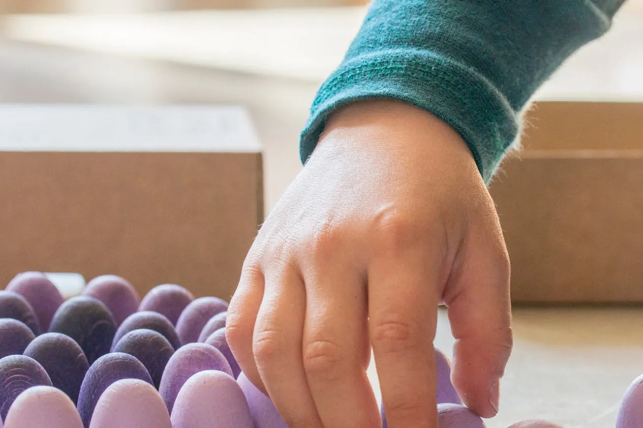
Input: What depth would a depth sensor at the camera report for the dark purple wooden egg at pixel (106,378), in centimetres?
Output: 38.4 centimeters
